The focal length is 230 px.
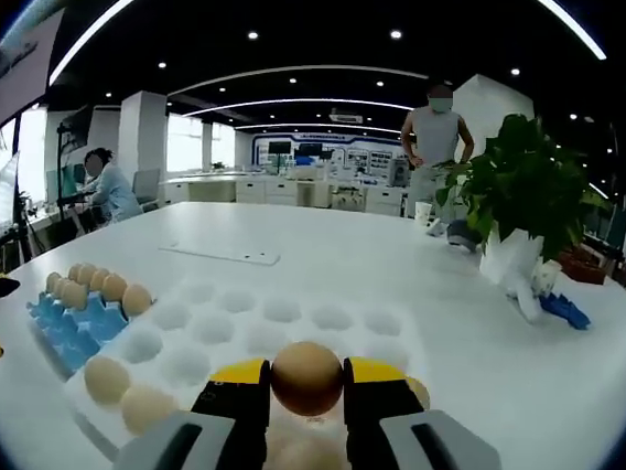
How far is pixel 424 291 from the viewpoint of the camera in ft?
1.157

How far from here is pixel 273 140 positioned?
6.161m

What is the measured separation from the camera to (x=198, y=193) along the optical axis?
3111 millimetres

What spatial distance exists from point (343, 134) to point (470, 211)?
20.740ft

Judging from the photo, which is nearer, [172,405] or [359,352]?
[172,405]

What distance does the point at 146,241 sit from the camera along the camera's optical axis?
51.4 centimetres

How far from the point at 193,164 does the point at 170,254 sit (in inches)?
244.06

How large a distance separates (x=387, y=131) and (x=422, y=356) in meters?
6.846

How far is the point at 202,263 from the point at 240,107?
255.25 inches

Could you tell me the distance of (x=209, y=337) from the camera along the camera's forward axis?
0.608 ft

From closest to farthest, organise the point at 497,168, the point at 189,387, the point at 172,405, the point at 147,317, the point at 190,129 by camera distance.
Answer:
the point at 172,405 → the point at 189,387 → the point at 147,317 → the point at 497,168 → the point at 190,129

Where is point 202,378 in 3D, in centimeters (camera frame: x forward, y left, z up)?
(13.7, 8.4, -10.8)

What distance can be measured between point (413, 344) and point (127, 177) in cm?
488.0

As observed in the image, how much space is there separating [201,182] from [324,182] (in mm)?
1829

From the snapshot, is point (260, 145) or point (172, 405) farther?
point (260, 145)

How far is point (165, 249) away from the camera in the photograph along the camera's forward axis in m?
0.463

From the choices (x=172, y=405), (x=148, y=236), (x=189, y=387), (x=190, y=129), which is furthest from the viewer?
(x=190, y=129)

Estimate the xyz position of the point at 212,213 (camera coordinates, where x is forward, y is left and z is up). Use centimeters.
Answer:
(85.0, 39.3, 8.9)

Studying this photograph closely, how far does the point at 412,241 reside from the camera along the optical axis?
2.081ft

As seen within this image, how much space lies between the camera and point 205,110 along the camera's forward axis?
16.552 ft

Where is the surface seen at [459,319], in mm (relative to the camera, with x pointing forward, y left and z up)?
(272, -213, -118)

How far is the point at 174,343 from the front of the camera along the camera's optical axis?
0.546 ft

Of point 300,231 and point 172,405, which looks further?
point 300,231
